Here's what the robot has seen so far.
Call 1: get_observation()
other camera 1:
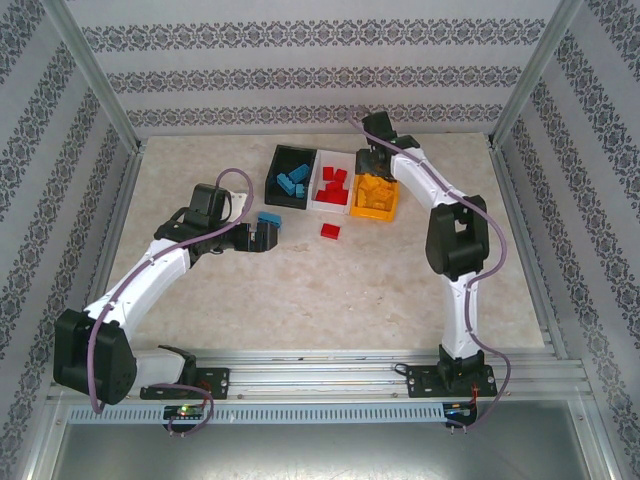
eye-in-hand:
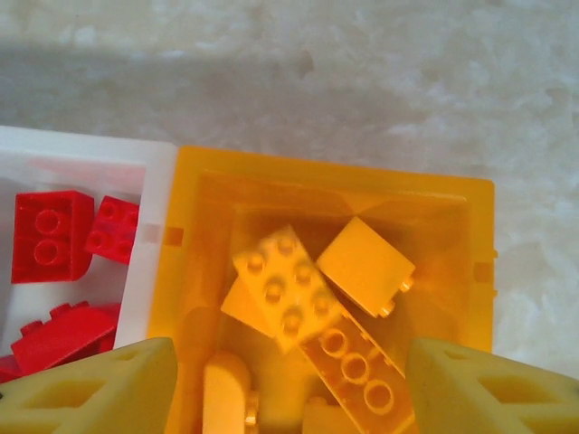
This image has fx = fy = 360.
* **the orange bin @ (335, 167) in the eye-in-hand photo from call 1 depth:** 0.136 m
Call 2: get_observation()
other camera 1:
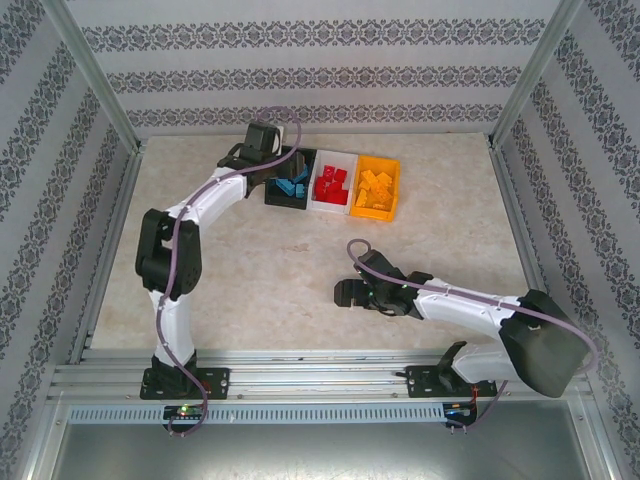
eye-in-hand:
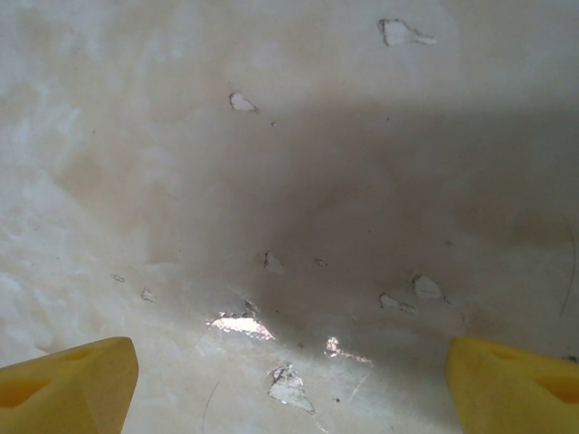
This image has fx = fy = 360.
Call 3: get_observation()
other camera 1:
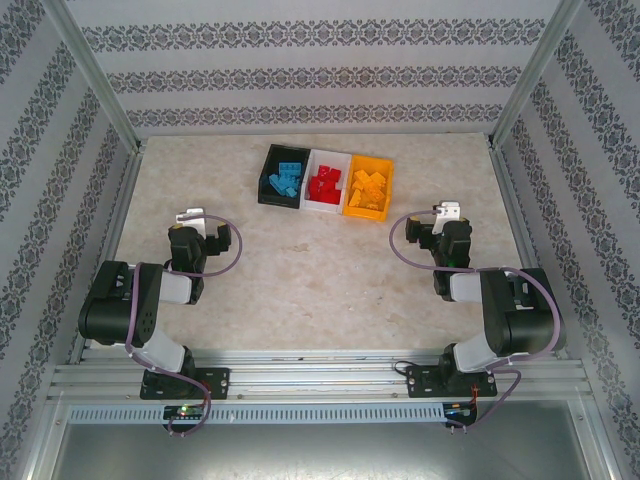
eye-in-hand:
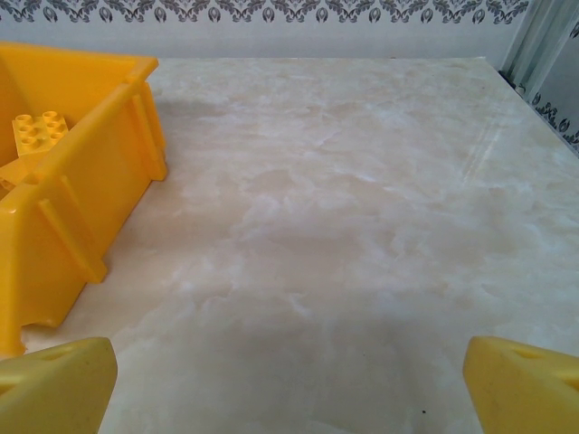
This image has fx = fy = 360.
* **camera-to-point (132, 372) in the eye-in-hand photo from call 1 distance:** 0.071 m
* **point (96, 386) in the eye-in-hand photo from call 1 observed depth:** 0.069 m
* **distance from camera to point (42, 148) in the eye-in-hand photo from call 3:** 0.230 m
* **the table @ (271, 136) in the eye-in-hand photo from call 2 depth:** 0.115 m
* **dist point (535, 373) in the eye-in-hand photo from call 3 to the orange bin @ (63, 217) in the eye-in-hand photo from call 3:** 0.180 m
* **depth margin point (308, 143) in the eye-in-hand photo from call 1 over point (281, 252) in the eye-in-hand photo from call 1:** 0.054 m
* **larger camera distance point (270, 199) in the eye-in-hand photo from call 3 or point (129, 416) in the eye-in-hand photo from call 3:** point (270, 199) in the eye-in-hand photo from call 3
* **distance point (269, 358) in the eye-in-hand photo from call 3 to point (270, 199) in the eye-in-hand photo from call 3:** 0.114 m
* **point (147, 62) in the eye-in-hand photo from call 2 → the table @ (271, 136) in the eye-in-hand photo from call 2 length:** 0.058 m
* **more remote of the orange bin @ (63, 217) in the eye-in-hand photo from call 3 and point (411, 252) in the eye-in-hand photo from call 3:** point (411, 252) in the eye-in-hand photo from call 3
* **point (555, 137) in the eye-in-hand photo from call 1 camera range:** 0.214 m
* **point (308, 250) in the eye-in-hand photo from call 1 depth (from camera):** 0.195 m
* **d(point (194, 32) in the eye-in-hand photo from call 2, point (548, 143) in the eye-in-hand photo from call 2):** 0.114 m
